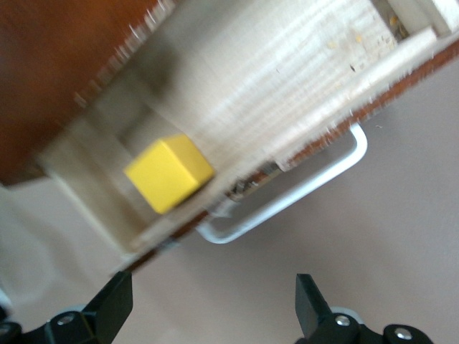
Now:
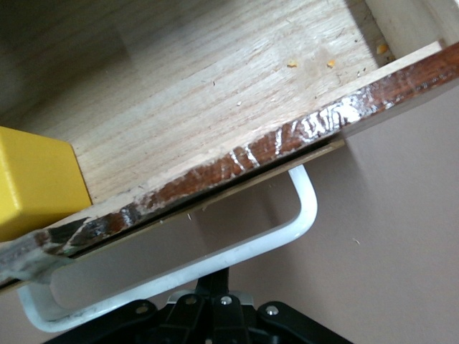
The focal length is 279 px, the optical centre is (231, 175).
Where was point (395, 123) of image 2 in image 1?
hidden
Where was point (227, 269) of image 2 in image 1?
on the gripper
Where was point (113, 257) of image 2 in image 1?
hidden
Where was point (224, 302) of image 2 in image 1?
on the gripper
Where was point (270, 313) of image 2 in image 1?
on the gripper
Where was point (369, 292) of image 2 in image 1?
[395, 159]
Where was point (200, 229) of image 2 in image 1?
hidden
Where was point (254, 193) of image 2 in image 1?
hidden
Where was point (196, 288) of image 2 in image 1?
on the gripper
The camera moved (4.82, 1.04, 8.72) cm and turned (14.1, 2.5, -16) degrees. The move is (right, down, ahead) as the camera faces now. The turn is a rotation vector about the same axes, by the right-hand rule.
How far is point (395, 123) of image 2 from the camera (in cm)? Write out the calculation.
Match in image 1: hidden, so can't triangulate
Depth ≈ 25.6 cm
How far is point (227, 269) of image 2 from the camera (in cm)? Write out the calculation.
Match in image 1: it moves with the camera, so can't triangulate
Depth ≈ 15.2 cm
